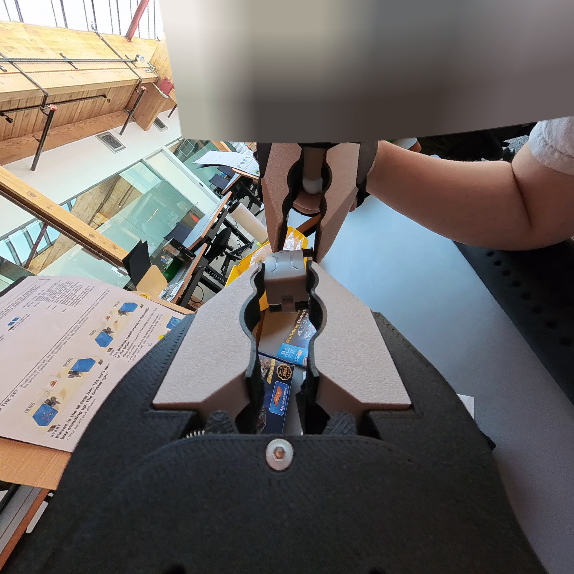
What is the distance between the camera and the small grey block located at [284, 279]?

13.6 cm

What is the distance between the camera and the grey tabletop located at [404, 279]?

45.7 cm

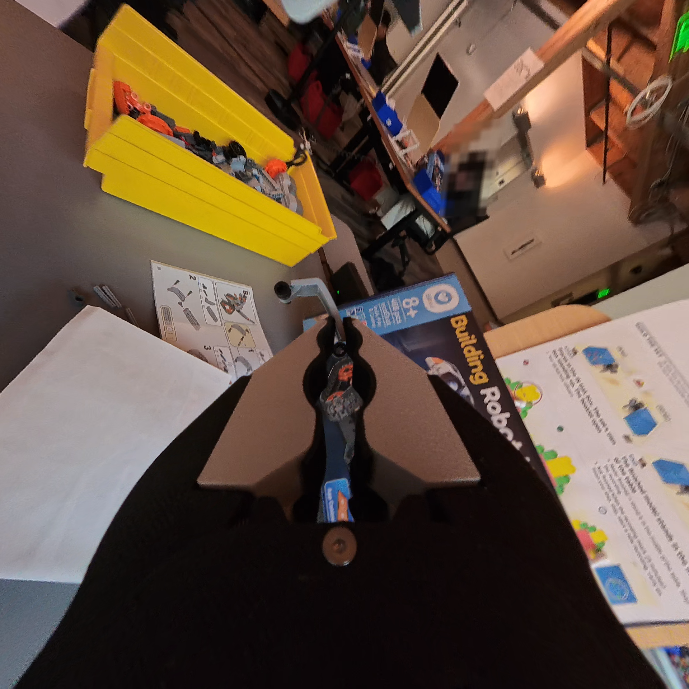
What is the distance between the camera and the surface at [655, 131]?

351.0 cm

What is the distance between the camera and the bent light-grey beam located at [317, 285]?

14.2 cm

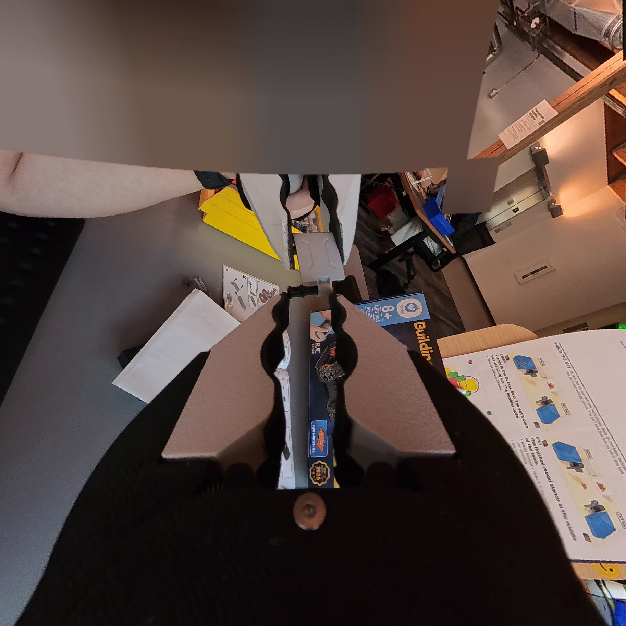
What is the distance between the camera and the dark blue toy box located at [405, 321]?

49.5 cm

What is the distance between the camera and the surface at [434, 224]?

227.9 cm

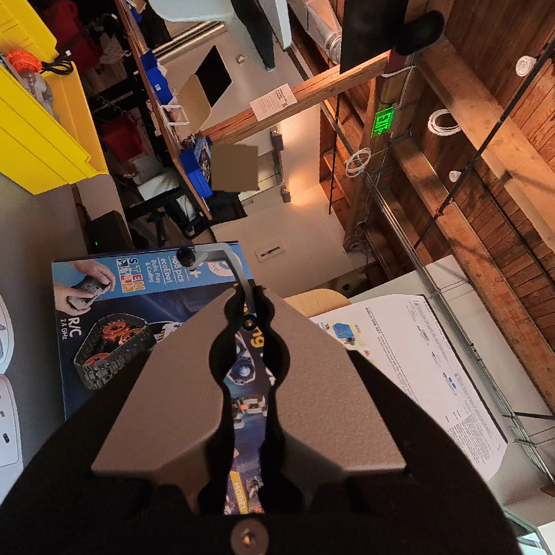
What is the distance between the camera and the kit box located at [104, 331]?

31.0 cm

What is the distance between the camera and the thin grey angled plastic beam located at [236, 264]?

13.9 cm

